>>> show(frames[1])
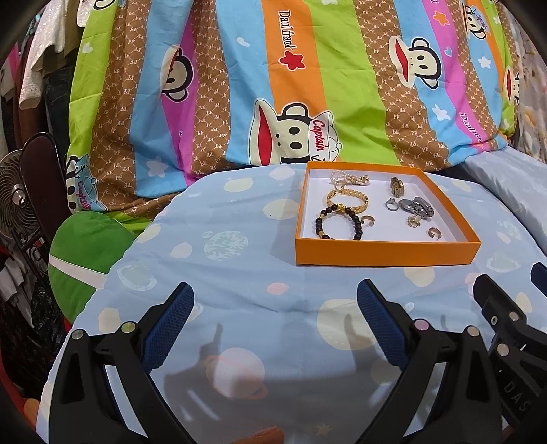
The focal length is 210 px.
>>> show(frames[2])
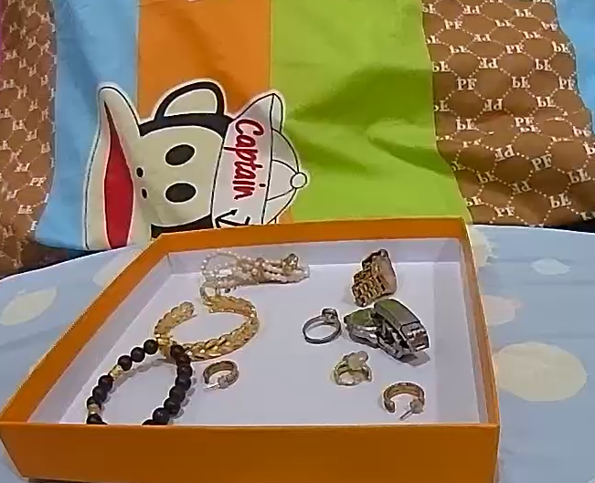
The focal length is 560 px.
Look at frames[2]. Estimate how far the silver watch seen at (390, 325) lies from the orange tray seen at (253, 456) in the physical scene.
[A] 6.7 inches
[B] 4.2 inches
B

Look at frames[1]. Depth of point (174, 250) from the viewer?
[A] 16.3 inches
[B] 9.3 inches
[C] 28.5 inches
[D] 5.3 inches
B

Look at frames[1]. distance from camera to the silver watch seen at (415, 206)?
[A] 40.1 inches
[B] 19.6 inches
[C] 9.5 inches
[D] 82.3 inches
C

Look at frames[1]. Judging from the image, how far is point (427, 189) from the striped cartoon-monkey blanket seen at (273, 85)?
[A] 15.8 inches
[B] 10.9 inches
A

